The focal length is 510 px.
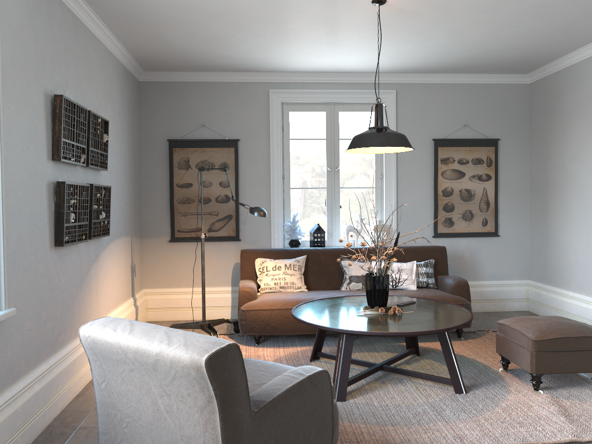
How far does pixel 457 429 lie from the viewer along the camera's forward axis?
287 cm

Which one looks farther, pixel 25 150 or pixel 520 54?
pixel 520 54

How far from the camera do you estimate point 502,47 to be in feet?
15.9

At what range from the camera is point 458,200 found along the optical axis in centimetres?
591

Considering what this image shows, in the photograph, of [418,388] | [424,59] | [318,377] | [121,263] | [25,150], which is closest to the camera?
[318,377]

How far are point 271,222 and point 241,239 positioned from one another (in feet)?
1.27

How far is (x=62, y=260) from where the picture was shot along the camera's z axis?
3378mm

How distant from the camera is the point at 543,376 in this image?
3717 millimetres

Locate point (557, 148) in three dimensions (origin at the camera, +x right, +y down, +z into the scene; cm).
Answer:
(278, -74, 544)

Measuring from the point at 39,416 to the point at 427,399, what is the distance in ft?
7.66

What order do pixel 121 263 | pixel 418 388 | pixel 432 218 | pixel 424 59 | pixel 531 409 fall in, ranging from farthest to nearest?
pixel 432 218 → pixel 424 59 → pixel 121 263 → pixel 418 388 → pixel 531 409

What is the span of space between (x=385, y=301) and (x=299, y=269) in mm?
1451

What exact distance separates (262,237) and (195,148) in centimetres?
123

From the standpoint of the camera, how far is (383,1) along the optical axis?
3.67m

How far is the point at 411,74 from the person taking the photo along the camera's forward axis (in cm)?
580

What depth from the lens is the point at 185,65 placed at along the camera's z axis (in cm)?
533

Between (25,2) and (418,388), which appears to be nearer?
(25,2)

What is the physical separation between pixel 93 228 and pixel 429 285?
10.4ft

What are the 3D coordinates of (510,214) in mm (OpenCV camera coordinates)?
(2506, -52, 5997)

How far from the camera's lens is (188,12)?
388 cm

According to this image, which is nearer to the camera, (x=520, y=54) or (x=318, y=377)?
(x=318, y=377)

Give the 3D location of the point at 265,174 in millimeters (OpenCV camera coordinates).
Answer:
(-342, -493, 5774)

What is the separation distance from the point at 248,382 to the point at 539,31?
12.7ft
